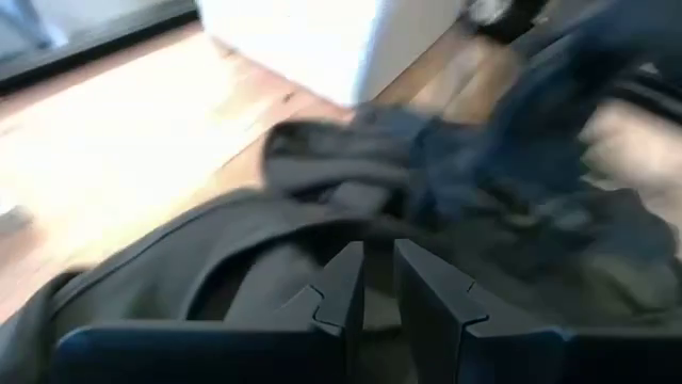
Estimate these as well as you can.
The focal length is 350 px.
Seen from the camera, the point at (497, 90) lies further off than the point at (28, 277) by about 24.8 centimetres.
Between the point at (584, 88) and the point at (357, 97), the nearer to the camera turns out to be the point at (584, 88).
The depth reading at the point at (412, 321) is 8.5 centimetres.
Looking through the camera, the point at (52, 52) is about 39.2 centimetres away.
